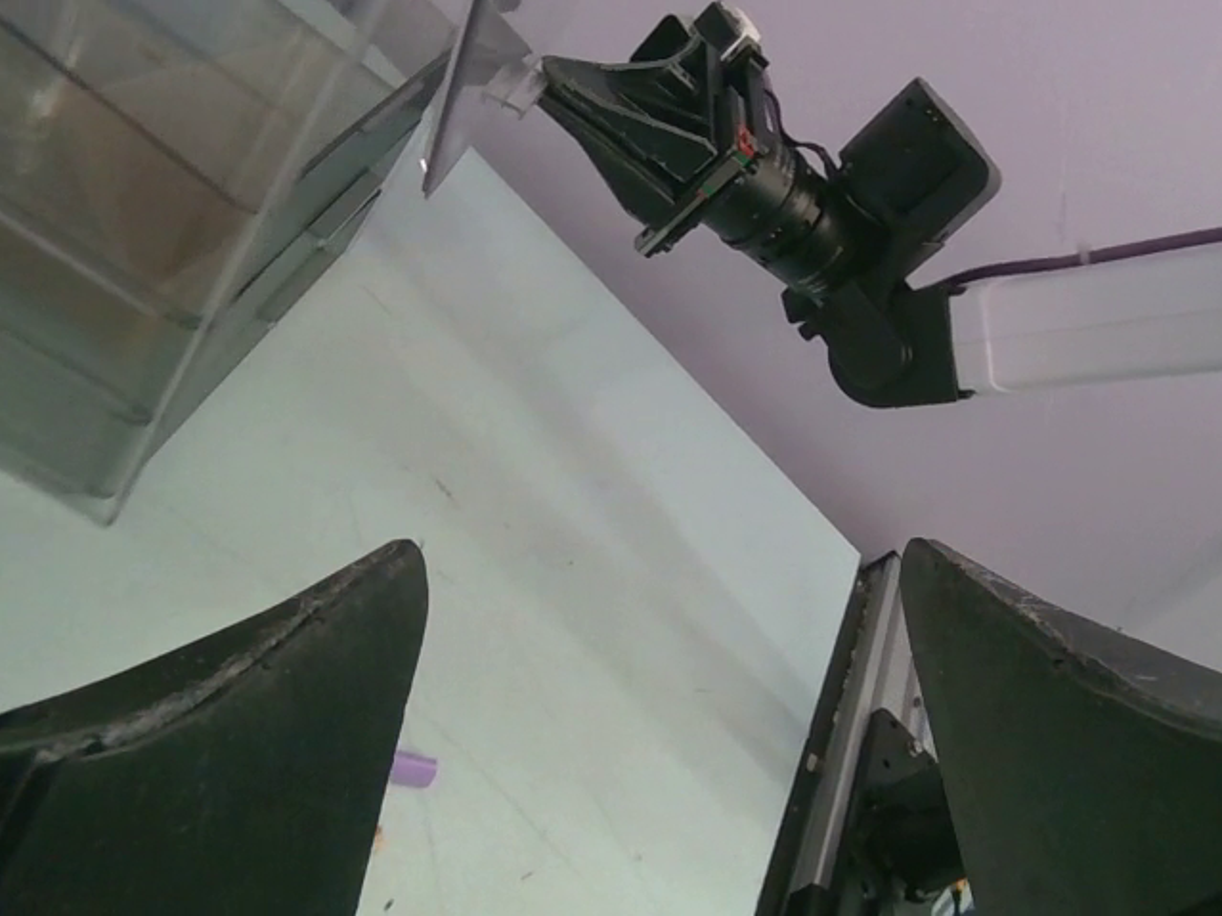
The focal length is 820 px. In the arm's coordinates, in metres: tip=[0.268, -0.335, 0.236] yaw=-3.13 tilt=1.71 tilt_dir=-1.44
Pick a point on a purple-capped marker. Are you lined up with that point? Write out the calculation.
Purple-capped marker: at (414, 771)
Where the gripper would land, going straight down: below the image
Error right in the image ≈ 0.047 m
Error up in the image ≈ 0.072 m
Image right, in the arm's axes = (cos(yaw), sin(yaw)) = (cos(-3.13), sin(-3.13)) = (-1.000, -0.012)
Image up, in the arm's axes = (-sin(yaw), cos(yaw)) = (0.012, -1.000)
Move = error right × image right + error up × image up = 0.047 × (-1.000, -0.012) + 0.072 × (0.012, -1.000) = (-0.046, -0.073) m
Goal = tip + move = (0.268, -0.335) + (-0.046, -0.073) = (0.222, -0.408) m
Length of the move = √((-0.046)² + (-0.073)²) = 0.086 m
Lined up (within 0.02 m)? 0.086 ≥ 0.02, so no
